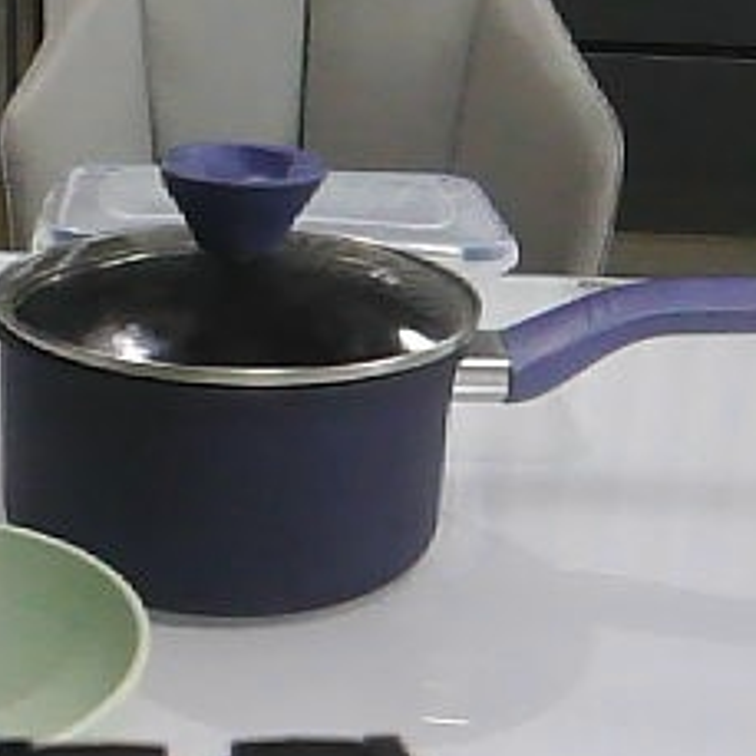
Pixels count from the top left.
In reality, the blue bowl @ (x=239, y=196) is 2 inches wide.
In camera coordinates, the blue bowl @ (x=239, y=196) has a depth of 21 inches.
